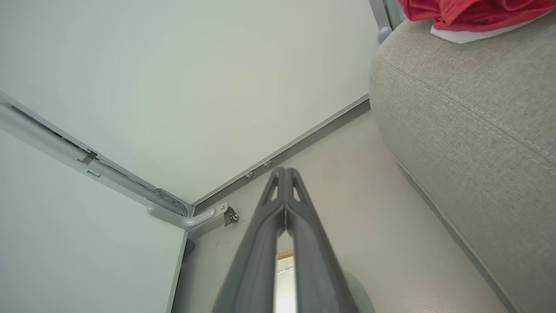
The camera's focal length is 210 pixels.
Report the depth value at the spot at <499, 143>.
17.2 cm.
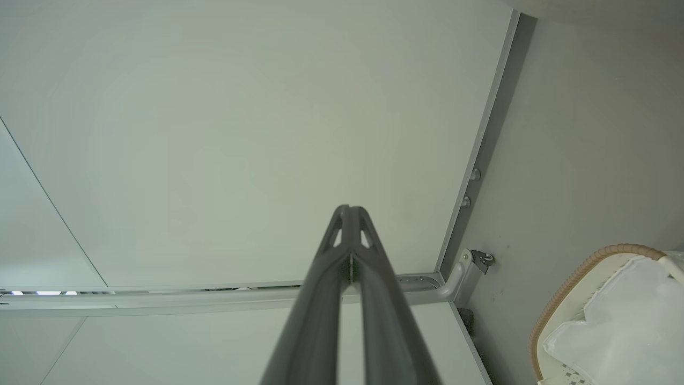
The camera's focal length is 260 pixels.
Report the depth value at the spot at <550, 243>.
55.0 cm.
